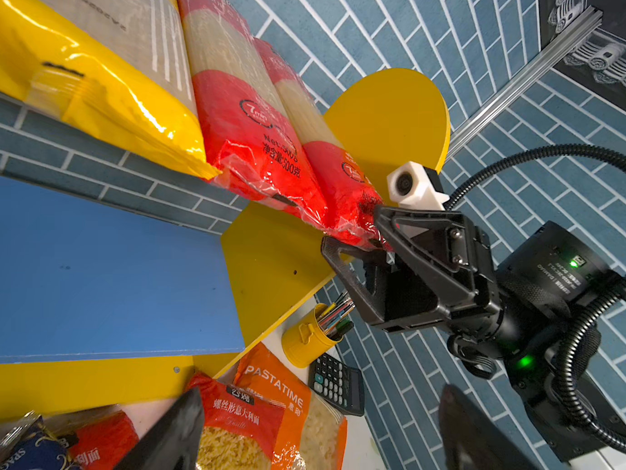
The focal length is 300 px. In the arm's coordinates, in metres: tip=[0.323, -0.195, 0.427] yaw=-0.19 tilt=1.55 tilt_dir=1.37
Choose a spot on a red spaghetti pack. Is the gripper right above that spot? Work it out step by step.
Red spaghetti pack: at (253, 147)
Spot straight below the gripper: below the picture
Error right in the picture: about -0.056 m
Error up in the picture: about 0.092 m
Picture right, in the arm's axes = (cos(yaw), sin(yaw)) = (cos(-0.19), sin(-0.19)) = (0.982, -0.189)
Picture up, in the arm's axes = (-sin(yaw), cos(yaw)) = (0.189, 0.982)
Move = error right * picture right + error up * picture up = -0.056 * (0.982, -0.189) + 0.092 * (0.189, 0.982) = (-0.038, 0.101) m
Target = tip + move = (0.323, -0.195) + (-0.038, 0.101) = (0.285, -0.094) m
Length of the move = sqrt((-0.038)^2 + 0.101^2) = 0.108 m
Lined up (within 0.02 m)? 0.108 >= 0.02, so no
